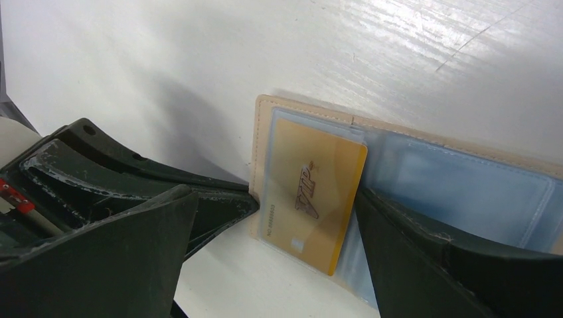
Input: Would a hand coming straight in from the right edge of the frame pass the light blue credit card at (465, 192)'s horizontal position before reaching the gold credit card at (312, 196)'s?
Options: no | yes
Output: yes
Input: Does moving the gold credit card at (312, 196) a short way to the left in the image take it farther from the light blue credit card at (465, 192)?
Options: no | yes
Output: yes
